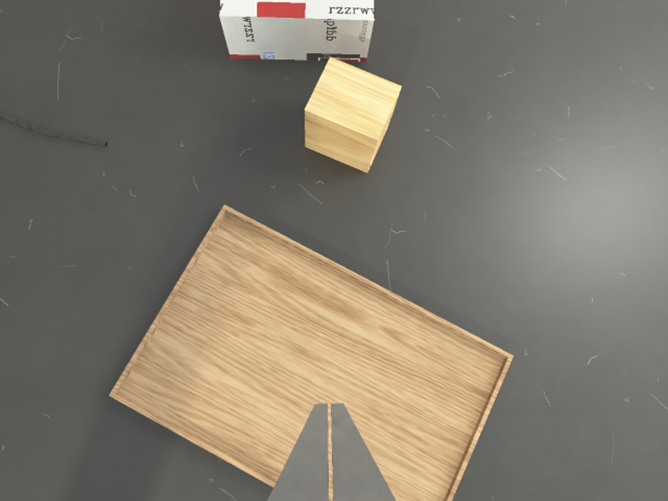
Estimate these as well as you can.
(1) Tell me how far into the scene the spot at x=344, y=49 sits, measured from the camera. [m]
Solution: 0.45 m
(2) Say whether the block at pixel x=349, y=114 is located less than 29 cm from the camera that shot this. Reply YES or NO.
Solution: NO
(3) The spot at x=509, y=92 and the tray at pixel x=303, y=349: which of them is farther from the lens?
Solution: the spot at x=509, y=92
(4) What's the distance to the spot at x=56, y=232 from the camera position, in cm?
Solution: 42 cm
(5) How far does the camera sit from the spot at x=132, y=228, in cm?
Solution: 43 cm
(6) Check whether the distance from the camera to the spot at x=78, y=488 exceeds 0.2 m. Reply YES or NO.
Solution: YES
